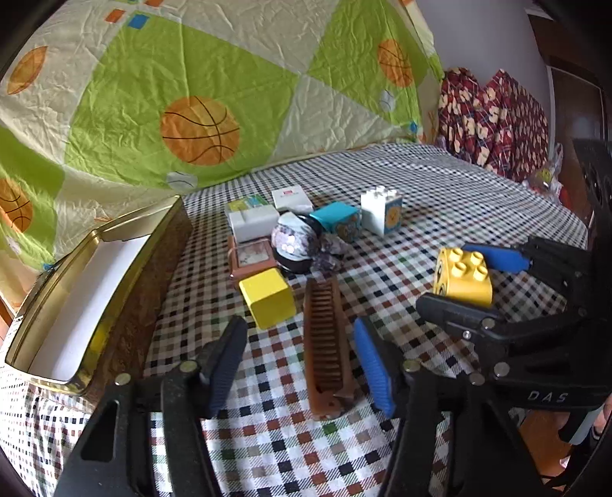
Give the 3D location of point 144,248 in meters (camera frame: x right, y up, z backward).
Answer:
(-0.140, 0.012, -0.178)

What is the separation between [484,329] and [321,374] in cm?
8.4

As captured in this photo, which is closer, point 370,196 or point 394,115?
point 370,196

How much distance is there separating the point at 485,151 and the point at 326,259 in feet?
2.814

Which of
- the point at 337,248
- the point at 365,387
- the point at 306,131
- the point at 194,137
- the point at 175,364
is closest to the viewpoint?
the point at 365,387

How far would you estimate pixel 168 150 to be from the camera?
1.202 ft

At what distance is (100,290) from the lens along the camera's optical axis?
214 mm

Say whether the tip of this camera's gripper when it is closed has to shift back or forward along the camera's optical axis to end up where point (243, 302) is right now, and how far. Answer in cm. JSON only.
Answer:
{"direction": "forward", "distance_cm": 5.0}

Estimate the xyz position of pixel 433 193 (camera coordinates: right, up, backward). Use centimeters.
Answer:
(20.2, 10.2, -30.1)

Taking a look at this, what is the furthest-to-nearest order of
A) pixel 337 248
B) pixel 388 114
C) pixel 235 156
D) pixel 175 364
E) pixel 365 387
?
pixel 388 114
pixel 235 156
pixel 337 248
pixel 175 364
pixel 365 387

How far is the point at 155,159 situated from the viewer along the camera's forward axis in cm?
36.7

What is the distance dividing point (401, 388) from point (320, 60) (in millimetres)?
594

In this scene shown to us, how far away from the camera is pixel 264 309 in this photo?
147mm

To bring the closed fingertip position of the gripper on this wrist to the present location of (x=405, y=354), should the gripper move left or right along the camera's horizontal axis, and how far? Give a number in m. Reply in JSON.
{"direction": "right", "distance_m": 0.065}

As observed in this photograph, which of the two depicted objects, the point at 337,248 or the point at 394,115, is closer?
the point at 337,248

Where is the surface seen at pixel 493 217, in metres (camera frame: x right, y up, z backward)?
(0.261, 0.059, -0.230)

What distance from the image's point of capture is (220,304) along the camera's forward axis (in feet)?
0.594

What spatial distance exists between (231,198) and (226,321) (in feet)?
0.908

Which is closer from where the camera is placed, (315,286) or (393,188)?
(315,286)

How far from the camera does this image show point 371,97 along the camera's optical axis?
18.78 inches

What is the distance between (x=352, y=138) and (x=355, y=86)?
0.474 ft

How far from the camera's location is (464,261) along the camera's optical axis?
0.125m

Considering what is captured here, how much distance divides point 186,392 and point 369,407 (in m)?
0.091

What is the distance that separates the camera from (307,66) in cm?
38.4

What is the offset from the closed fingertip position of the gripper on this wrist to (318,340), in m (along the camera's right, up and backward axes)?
(0.011, -0.010, 0.002)

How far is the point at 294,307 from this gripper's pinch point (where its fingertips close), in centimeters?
2.9

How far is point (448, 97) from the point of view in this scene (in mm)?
544
